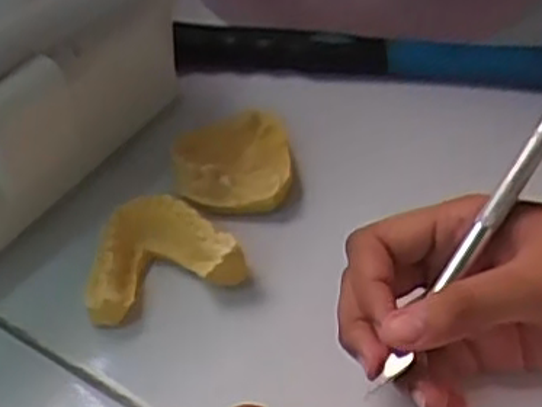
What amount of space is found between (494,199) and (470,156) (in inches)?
6.98

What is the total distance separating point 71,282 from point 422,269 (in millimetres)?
155

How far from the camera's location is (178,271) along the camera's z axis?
375 mm

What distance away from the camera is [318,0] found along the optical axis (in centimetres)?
46.1

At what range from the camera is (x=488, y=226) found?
0.307 m

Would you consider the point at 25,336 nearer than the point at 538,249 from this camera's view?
No

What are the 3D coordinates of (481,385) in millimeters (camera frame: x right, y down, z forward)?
(80, 70, 334)

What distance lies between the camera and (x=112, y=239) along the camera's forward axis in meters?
0.368

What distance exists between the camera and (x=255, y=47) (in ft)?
1.613

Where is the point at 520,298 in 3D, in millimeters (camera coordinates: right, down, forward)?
(80, 31, 285)

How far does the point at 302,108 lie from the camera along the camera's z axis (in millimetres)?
448

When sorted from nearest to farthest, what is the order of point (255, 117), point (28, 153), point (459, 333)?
point (459, 333) < point (28, 153) < point (255, 117)

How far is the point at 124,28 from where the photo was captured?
1.461ft

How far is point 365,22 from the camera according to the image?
518 mm

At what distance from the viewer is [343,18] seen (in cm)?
49.7

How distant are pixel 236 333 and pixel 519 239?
127 mm

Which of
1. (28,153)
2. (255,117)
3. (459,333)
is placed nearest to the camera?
(459,333)

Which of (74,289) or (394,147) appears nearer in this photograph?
(74,289)

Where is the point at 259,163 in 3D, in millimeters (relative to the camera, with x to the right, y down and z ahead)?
(-6, -20, 423)

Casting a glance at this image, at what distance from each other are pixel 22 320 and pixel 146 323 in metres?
0.055

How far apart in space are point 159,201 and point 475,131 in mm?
191

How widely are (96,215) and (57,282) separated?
0.209 feet
